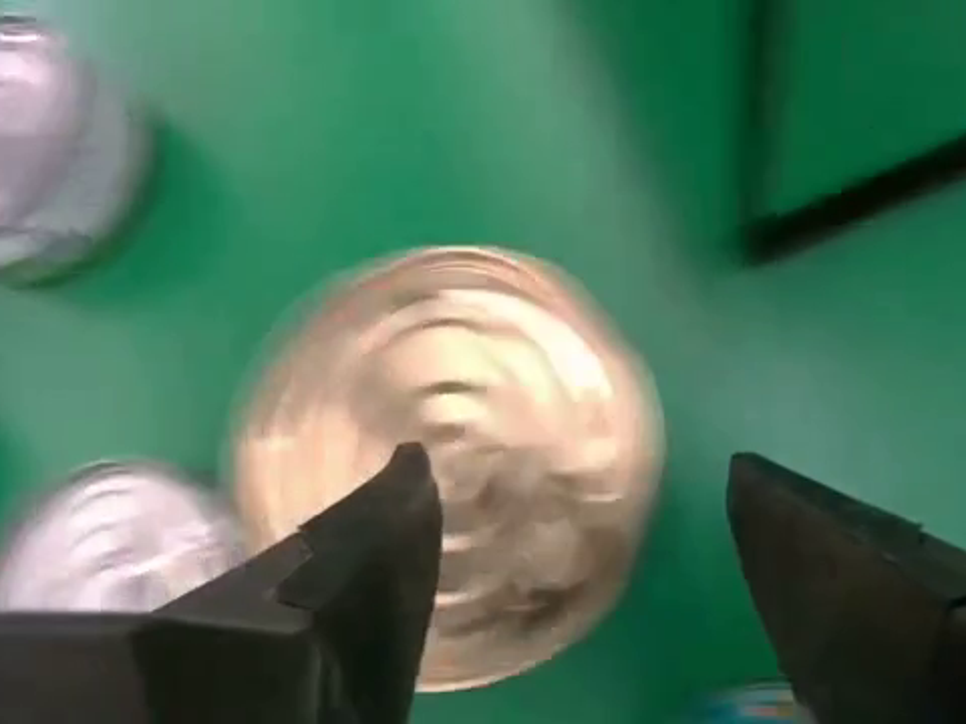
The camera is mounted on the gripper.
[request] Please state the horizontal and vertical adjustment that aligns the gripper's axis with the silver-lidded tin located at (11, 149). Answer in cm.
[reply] left 17.6, up 4.8
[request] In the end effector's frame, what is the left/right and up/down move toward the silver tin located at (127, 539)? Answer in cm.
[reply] left 10.6, down 3.7
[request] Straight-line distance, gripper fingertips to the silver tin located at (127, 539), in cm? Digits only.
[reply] 11.8
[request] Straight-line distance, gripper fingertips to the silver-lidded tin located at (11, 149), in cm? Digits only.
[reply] 21.8
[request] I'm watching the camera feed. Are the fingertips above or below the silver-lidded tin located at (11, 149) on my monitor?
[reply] below
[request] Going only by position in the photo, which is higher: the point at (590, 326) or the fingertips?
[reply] the point at (590, 326)
